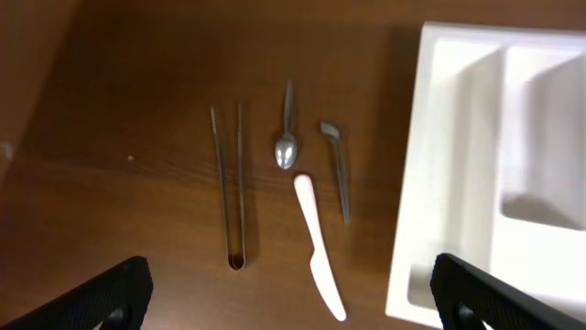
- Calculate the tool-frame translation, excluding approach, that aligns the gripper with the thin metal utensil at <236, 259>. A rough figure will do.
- The sideways and vertical offset from the gripper's axis to the thin metal utensil at <236, 259> is 7cm to the left and 19cm down.
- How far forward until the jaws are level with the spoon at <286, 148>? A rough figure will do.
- The gripper's remaining advance to be level with the spoon at <286, 148> is 28cm.
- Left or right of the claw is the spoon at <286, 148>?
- To reach the spoon at <286, 148>, the hand has to go left.
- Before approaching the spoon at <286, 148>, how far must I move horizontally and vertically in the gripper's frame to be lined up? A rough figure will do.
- To line the gripper up with the spoon at <286, 148> in its own frame, it should move 1cm to the left and 7cm down.
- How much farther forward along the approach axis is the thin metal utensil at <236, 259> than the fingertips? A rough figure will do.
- Projected onto the approach axis, the distance from the fingertips to the thin metal utensil at <236, 259> comes to 21cm.
